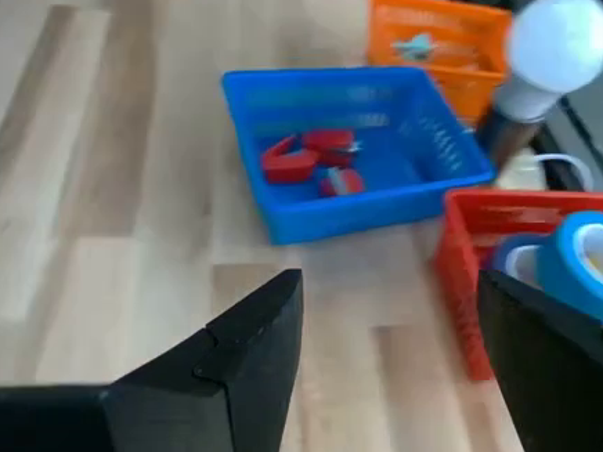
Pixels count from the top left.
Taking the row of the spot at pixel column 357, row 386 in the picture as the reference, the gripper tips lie above it.
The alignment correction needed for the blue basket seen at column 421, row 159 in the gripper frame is 4.1 cm to the right and 3.0 cm down.
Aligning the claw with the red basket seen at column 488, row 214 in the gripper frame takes 7.7 cm to the right and 5.1 cm down.
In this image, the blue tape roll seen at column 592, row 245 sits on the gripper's right.
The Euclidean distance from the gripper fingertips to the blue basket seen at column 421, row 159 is 24.9 cm.
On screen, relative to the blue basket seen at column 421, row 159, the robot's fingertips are lower.
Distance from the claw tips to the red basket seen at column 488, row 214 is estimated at 20.1 cm.
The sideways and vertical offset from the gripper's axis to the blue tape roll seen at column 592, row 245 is 12.9 cm to the right and 5.6 cm down.
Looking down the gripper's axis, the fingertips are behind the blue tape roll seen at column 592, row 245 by 14.2 cm.
